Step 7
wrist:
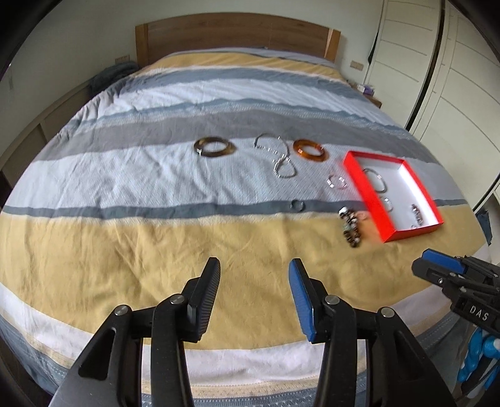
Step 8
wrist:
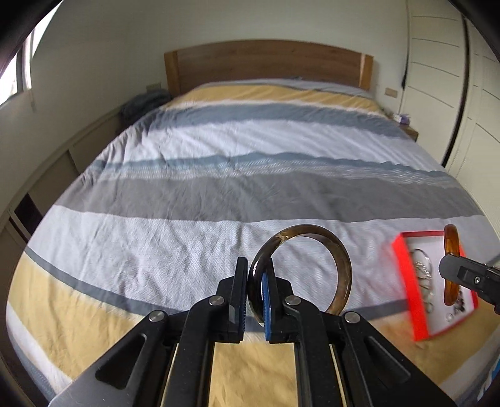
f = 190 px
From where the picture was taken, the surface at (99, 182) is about 487 mm away.
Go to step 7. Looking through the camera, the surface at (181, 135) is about 404 mm away.
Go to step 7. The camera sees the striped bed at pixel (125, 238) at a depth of 231 mm.
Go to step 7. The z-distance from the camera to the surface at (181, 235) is 245 mm.
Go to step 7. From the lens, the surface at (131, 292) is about 189 mm away.
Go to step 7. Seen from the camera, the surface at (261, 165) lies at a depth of 347 mm.
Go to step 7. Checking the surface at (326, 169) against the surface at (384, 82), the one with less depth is the surface at (326, 169).
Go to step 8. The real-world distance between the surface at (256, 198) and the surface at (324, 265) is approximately 198 mm.
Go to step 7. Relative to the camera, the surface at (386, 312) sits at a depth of 62 mm.
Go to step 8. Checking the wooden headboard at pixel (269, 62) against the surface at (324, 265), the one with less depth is the surface at (324, 265).
